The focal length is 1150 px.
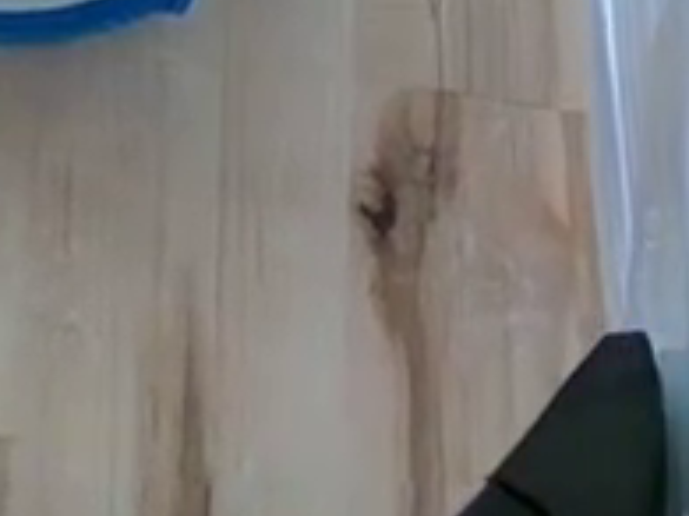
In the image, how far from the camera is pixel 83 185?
0.170 metres

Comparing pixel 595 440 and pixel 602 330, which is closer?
pixel 595 440

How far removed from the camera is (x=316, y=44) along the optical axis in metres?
0.186

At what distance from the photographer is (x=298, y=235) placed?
17.7cm

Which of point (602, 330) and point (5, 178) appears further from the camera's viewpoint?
point (602, 330)

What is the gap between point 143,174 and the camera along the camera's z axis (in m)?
0.173

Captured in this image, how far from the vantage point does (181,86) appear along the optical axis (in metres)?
0.177

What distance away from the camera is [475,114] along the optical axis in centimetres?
19.1

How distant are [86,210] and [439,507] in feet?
0.216

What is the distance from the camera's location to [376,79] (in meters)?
0.187

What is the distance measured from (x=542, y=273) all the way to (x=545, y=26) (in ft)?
0.149

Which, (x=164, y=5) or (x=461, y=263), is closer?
(x=164, y=5)

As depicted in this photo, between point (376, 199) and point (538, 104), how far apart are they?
0.036 metres

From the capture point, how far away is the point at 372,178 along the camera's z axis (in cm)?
18.3

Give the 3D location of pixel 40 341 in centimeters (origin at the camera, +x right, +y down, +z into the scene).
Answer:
(-3.9, 1.1, 16.3)

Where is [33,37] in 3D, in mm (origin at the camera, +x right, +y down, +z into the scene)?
(-41, -30, 166)

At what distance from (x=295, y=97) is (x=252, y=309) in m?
0.034
